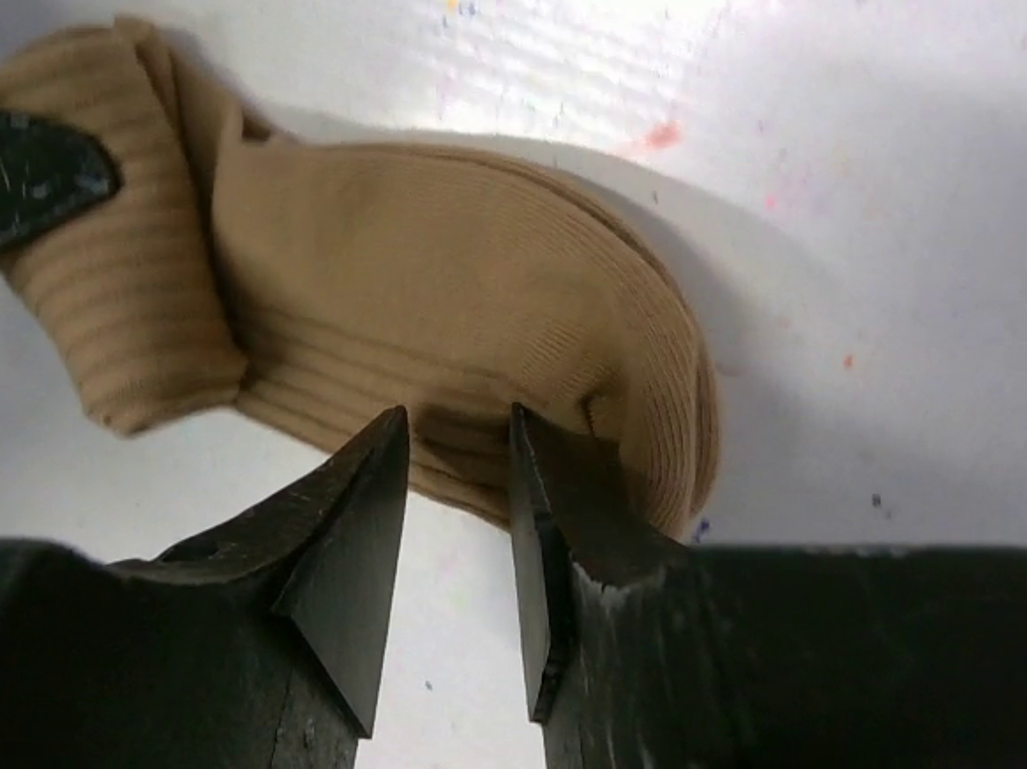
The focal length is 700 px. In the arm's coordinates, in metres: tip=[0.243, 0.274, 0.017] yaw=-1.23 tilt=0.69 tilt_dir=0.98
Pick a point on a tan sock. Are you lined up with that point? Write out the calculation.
Tan sock: at (454, 284)
Going straight down, the gripper lands at: (461, 424)
Error right in the picture ≈ 0.000 m
Error up in the picture ≈ 0.032 m
Picture right, in the arm's axes = (cos(yaw), sin(yaw)) = (cos(-1.23), sin(-1.23)) = (0.334, -0.942)
Picture up, in the arm's axes = (-sin(yaw), cos(yaw)) = (0.942, 0.334)
Move = error right · picture right + error up · picture up = 0.000 · (0.334, -0.942) + 0.032 · (0.942, 0.334) = (0.030, 0.011) m
Goal = tip + move = (0.243, 0.274) + (0.030, 0.011) = (0.273, 0.285) m
Distance to move = √(0.030² + 0.011²) = 0.032 m
Lined up (within 0.02 m)? 0.032 ≥ 0.02, so no
